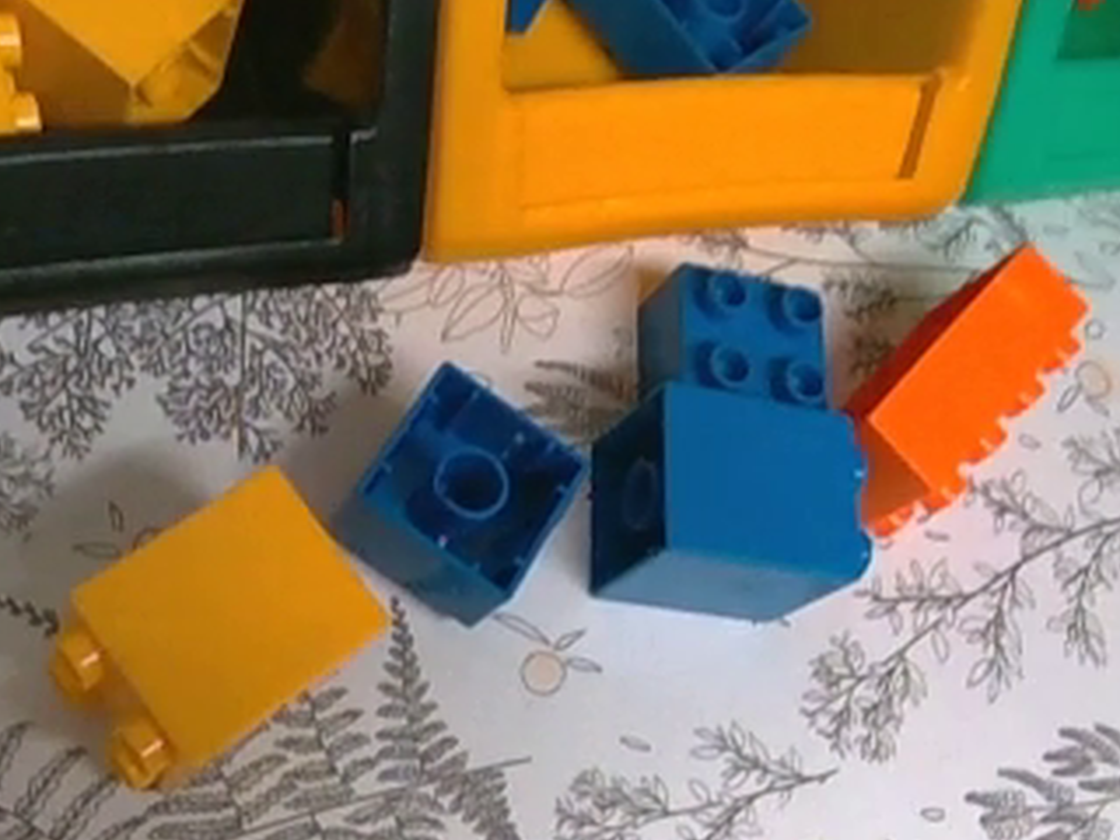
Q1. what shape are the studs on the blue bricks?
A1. They're short round cylinders with hollow centers.

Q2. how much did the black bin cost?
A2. Can't tell from a photo.

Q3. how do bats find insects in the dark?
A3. Most of them use echolocation, making calls and listening for the echoes.

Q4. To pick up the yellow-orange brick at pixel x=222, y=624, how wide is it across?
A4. It measures about 4.4 cm.

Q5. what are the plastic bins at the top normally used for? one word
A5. Storage

